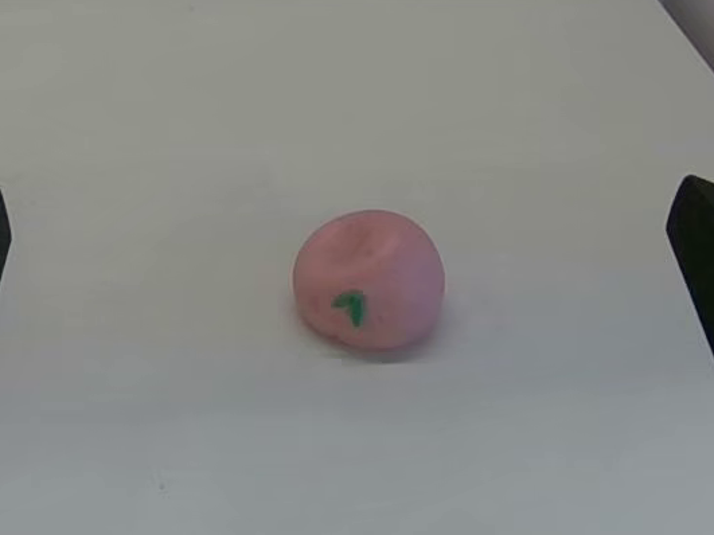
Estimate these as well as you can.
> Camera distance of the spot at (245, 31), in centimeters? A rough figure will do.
Roughly 59 cm from the viewpoint.
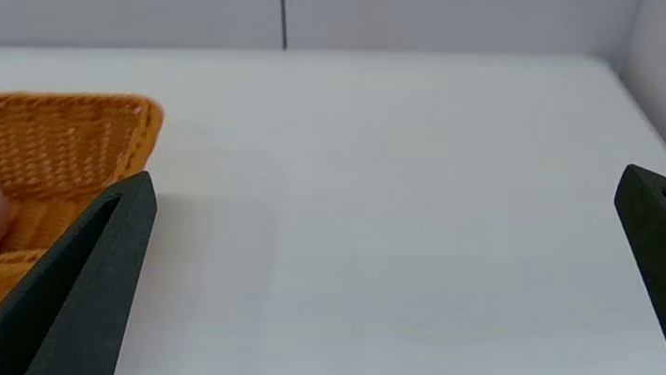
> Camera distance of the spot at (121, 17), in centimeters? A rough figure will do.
Roughly 64 cm from the viewpoint.
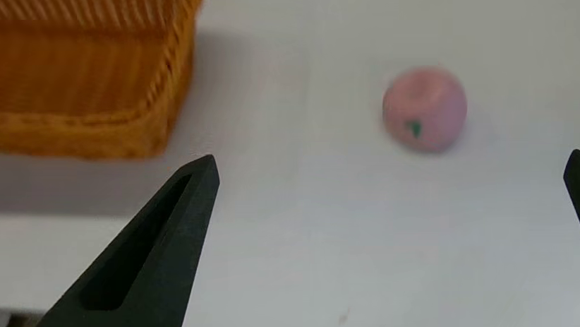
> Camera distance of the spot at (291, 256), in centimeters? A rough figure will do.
Roughly 35 cm from the viewpoint.
